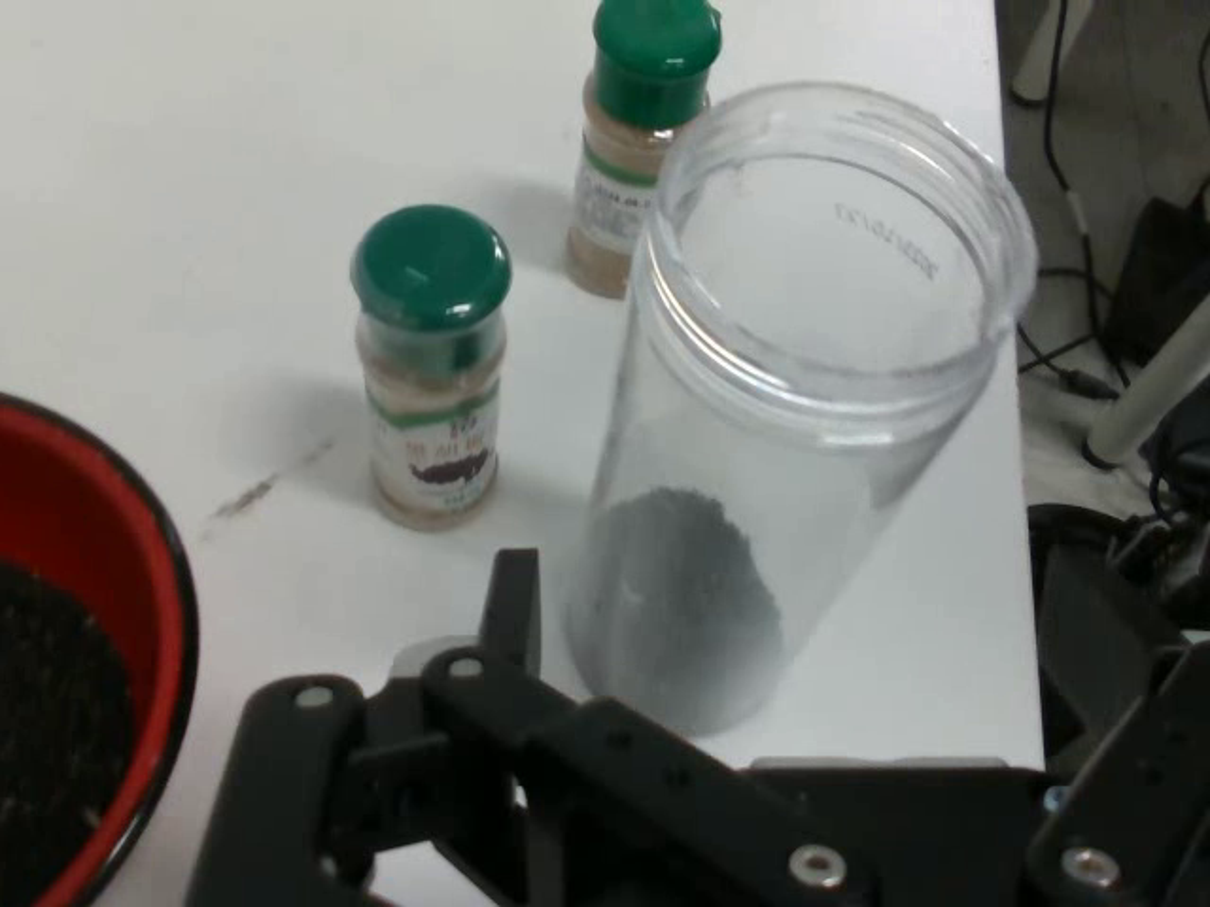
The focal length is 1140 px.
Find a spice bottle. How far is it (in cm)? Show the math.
Pixel: (430, 265)
Edges: (363, 367), (500, 367)
Size in pixels = 500 - 363 = 137 px
True size: about 3.3 cm
Distance = focal length * true size / size in pixels = 1140 * 3.3 / 137 = 27.5 cm
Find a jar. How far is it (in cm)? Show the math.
Pixel: (838, 256)
Edges: (625, 335), (913, 479)
Size in pixels = sqrt((913 - 625)^2 + (479 - 335)^2) = 322 px
True size: about 5.5 cm
Distance = focal length * true size / size in pixels = 1140 * 5.5 / 322 = 19.5 cm
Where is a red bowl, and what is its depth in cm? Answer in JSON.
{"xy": [86, 524], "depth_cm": 28.8}
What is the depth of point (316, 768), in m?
0.12
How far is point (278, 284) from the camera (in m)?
0.38
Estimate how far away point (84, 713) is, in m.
0.28
